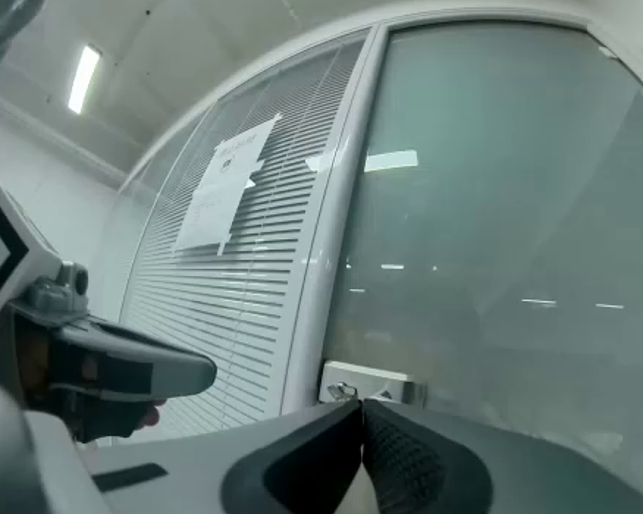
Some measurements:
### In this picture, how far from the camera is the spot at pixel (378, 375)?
It's 11.1 inches away.

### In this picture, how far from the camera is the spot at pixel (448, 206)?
It's 13.4 inches away.

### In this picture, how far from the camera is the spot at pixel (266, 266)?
It's 18.9 inches away.

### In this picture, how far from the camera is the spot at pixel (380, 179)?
It's 16.9 inches away.

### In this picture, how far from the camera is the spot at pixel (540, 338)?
It's 7.9 inches away.

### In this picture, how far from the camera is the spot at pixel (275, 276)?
It's 17.9 inches away.

